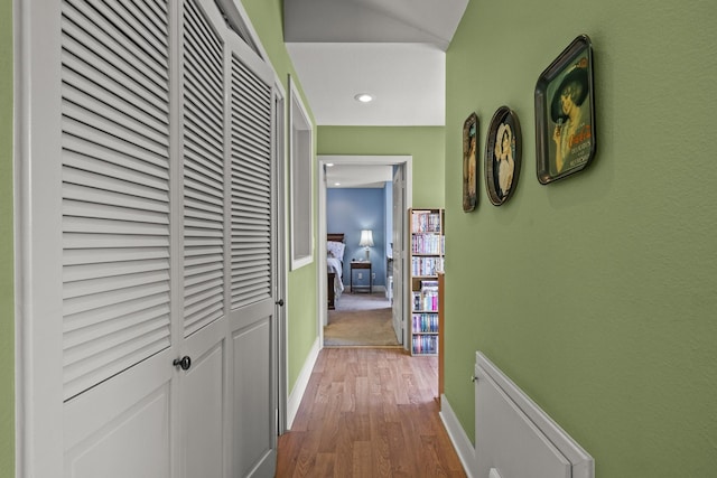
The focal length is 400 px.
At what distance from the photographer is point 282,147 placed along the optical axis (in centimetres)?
237

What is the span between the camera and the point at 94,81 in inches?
30.2

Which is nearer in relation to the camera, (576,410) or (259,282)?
(576,410)

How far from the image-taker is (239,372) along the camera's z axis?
1.64 metres

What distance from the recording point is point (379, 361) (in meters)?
3.91

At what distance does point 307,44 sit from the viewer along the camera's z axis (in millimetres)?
2541

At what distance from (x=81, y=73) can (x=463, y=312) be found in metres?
1.98

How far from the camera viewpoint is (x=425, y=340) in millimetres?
4137

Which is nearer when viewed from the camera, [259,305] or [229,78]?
[229,78]

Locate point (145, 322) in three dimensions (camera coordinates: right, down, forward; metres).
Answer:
(-0.50, 0.20, 0.95)

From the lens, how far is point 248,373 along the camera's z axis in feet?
5.69

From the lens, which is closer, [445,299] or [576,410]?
[576,410]

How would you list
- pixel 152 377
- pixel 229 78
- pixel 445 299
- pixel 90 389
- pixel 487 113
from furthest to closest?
pixel 445 299
pixel 487 113
pixel 229 78
pixel 152 377
pixel 90 389

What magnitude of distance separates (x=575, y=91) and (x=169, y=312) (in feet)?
3.94

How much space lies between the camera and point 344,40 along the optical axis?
8.23 feet

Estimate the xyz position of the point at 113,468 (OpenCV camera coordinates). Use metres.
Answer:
(-0.50, 0.47, 0.83)

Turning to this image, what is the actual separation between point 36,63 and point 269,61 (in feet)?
5.39

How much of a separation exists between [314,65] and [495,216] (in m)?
1.85

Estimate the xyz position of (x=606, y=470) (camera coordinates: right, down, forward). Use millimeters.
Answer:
(574, 537, 934)

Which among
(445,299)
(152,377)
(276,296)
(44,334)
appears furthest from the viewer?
(445,299)

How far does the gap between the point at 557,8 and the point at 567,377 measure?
3.42 feet

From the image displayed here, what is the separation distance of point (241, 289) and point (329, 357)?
2.51 m

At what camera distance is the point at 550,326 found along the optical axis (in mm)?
1199
